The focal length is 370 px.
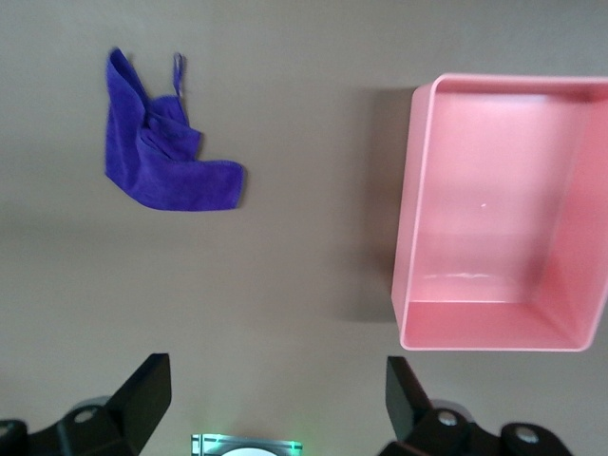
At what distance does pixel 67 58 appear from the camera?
442 mm

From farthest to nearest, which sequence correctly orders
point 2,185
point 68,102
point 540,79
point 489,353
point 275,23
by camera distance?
point 489,353, point 2,185, point 68,102, point 275,23, point 540,79

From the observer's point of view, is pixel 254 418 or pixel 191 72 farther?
pixel 254 418

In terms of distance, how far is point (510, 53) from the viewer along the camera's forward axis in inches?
17.25

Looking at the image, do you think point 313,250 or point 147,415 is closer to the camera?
point 147,415

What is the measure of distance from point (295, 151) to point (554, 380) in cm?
57.0

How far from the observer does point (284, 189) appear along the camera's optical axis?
1.631ft

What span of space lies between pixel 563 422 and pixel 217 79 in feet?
2.595

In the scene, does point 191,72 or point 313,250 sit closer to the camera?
point 191,72

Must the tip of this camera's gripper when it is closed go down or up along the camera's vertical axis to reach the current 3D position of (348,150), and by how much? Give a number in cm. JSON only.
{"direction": "up", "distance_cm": 16.2}

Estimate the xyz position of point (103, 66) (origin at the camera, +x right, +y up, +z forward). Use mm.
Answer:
(-248, 200, 445)

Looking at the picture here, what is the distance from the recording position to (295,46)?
436 millimetres

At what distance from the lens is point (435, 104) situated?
1.504ft

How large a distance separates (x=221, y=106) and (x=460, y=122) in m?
0.303

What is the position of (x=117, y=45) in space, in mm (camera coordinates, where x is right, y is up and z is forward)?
(-227, 221, 437)

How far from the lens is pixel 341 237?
520 mm

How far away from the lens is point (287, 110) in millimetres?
462

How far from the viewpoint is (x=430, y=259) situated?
530 millimetres

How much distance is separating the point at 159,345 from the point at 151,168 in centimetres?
29.9

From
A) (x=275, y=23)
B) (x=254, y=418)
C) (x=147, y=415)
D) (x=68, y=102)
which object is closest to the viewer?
(x=147, y=415)

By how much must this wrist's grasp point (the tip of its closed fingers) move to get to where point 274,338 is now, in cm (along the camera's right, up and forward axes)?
(-4.0, -11.3, 41.7)

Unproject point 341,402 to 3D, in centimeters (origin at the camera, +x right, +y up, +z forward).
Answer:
(6.0, -29.6, 62.6)

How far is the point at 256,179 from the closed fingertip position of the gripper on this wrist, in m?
0.357

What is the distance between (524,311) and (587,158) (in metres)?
0.226

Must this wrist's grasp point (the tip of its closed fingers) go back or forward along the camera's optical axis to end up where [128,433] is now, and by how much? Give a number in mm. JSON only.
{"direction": "back", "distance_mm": 49}

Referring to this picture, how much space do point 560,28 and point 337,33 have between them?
0.262 m

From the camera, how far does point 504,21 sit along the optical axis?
0.427 metres
